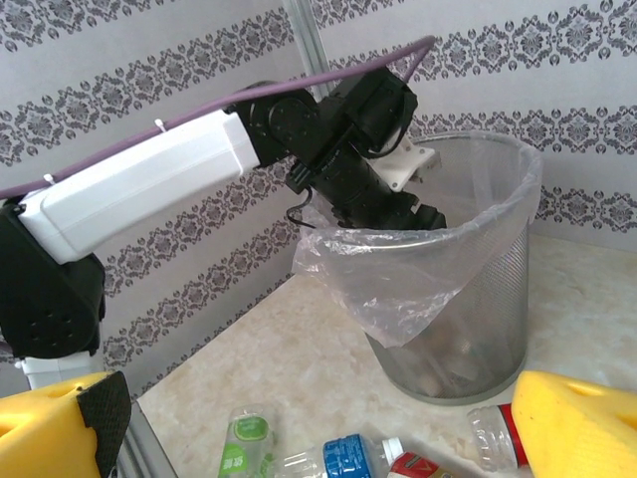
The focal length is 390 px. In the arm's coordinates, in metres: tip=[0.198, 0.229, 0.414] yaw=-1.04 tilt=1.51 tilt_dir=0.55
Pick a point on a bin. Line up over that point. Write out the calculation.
Bin: at (478, 330)
Spot straight below the gripper: below the image
Error right in the image ≈ 0.096 m
Error up in the image ≈ 0.267 m
Image right, in the arm's axes = (cos(yaw), sin(yaw)) = (cos(-1.04), sin(-1.04)) = (0.506, -0.862)
Image up, in the arm's axes = (-sin(yaw), cos(yaw)) = (0.862, 0.506)
Move = error right × image right + error up × image up = 0.096 × (0.506, -0.862) + 0.267 × (0.862, 0.506) = (0.279, 0.052) m
New position = tip + move = (0.198, 0.229) + (0.279, 0.052) = (0.477, 0.281) m
Distance to move = √(0.279² + 0.052²) = 0.284 m
Already lined up (within 0.02 m)? 0.284 ≥ 0.02, so no
